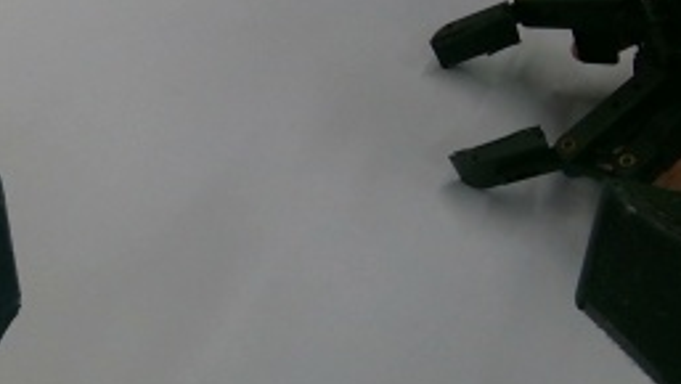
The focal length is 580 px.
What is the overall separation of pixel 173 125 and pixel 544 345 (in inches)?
7.30

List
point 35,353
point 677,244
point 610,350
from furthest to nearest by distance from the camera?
point 610,350, point 35,353, point 677,244

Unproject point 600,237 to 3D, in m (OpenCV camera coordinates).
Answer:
(0.038, 0.007, 0.093)

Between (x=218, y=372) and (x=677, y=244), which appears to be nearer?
(x=677, y=244)

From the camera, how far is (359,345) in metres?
0.23

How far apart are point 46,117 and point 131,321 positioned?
0.343ft

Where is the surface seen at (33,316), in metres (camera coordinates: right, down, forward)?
(-0.112, 0.046, 0.195)

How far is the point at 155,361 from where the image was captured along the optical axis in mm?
199

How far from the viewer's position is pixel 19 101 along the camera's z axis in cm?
24.2

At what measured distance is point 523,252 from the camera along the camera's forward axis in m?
0.27

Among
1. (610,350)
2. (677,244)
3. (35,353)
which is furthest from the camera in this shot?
(610,350)

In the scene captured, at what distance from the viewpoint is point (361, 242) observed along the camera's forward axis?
0.824ft

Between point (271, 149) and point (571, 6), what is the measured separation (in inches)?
5.79

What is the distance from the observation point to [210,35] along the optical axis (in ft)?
0.96

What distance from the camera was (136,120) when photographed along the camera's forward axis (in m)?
0.25

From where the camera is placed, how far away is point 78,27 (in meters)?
0.27

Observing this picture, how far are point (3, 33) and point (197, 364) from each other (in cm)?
18.9

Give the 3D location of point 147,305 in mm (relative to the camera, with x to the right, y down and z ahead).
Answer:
(-74, 43, 209)

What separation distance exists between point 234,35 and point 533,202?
17.1 cm

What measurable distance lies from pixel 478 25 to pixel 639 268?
23.0 cm

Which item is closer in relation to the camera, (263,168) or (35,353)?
(35,353)

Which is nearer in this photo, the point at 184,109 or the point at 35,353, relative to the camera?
the point at 35,353

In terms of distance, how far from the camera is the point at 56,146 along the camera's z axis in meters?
0.23
